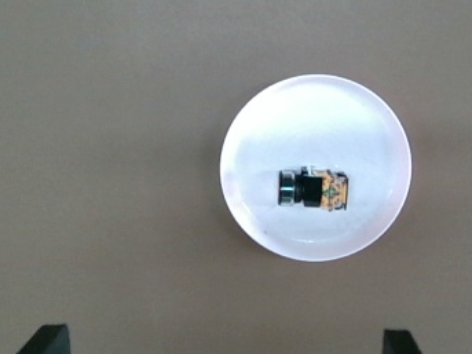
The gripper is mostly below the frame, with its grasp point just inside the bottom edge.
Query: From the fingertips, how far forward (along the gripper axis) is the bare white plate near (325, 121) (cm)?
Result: 36.4cm.
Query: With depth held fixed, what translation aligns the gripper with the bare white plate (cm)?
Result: 7.2cm to the right; 4.4cm up.
